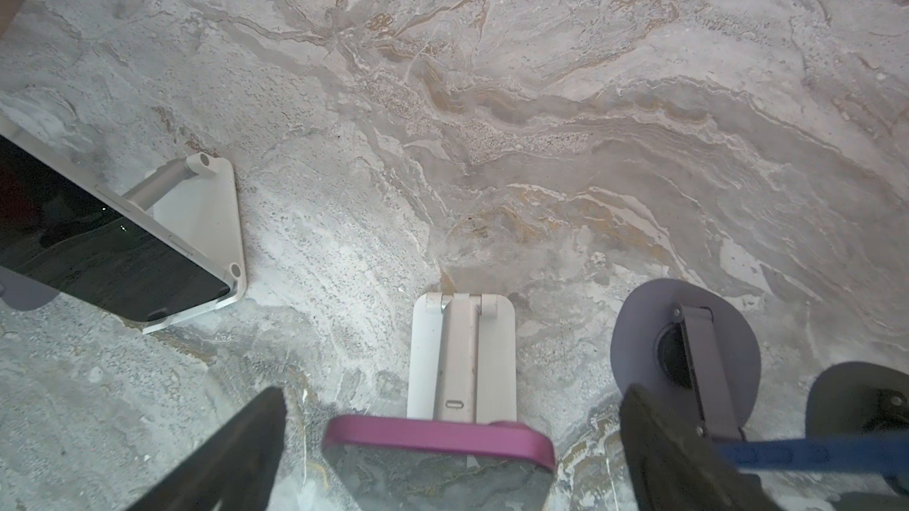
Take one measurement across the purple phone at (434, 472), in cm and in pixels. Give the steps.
Physical size ≈ 6.8 cm
Endpoints: (332, 468), (552, 478)
Size in the image = √((552 − 332)² + (478 − 468)²) = 220 px
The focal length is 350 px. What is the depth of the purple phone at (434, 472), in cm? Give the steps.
Depth = focal length × physical size / size in the image = 350 × 6.8 / 220 = 10.8 cm
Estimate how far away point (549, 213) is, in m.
0.248
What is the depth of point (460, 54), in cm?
29.2
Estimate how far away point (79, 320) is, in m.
0.265
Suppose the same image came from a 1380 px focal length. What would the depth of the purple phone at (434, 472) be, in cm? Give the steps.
Depth = focal length × physical size / size in the image = 1380 × 6.8 / 220 = 42.7 cm
